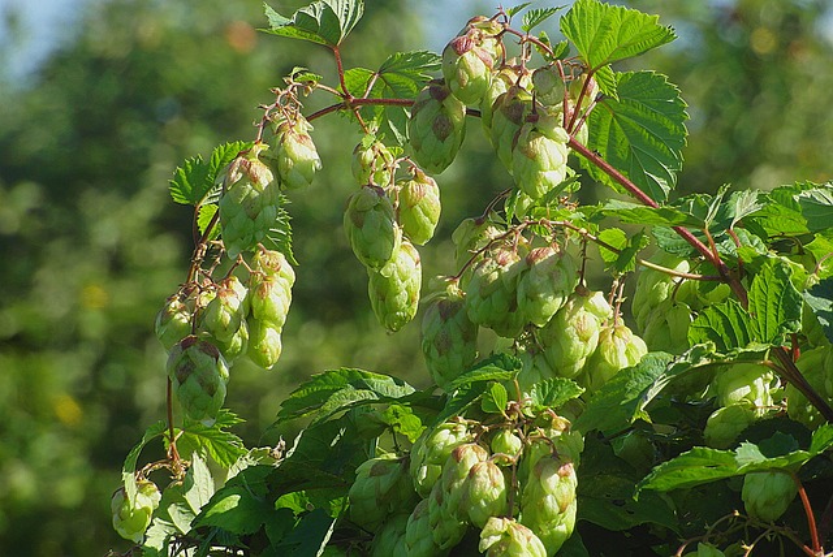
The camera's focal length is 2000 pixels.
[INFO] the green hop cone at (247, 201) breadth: 21 millimeters
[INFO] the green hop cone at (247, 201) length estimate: 40 millimeters
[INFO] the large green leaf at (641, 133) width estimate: 37 millimeters
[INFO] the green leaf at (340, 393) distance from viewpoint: 753 millimeters
